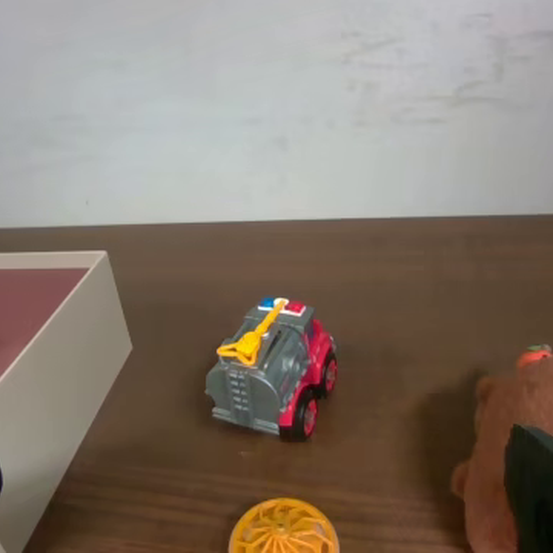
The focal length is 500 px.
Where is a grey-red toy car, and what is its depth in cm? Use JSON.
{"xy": [275, 369], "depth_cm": 29.1}
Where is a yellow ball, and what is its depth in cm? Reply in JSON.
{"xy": [286, 529], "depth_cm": 23.9}
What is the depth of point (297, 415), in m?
0.30
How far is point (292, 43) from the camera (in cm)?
53.8
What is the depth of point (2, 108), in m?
0.63
